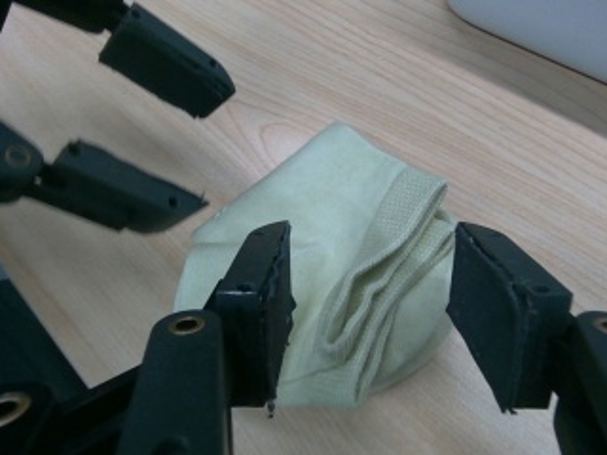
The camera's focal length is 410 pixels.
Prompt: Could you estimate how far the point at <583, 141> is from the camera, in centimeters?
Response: About 16.1 centimeters.

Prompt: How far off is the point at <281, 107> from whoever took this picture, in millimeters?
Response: About 202 millimeters.

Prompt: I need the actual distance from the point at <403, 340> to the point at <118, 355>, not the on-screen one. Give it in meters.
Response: About 0.111 meters.

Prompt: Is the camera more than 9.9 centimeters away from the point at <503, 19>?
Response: Yes.

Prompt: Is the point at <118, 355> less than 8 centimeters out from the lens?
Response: No.

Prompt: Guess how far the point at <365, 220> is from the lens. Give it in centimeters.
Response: About 13.8 centimeters.

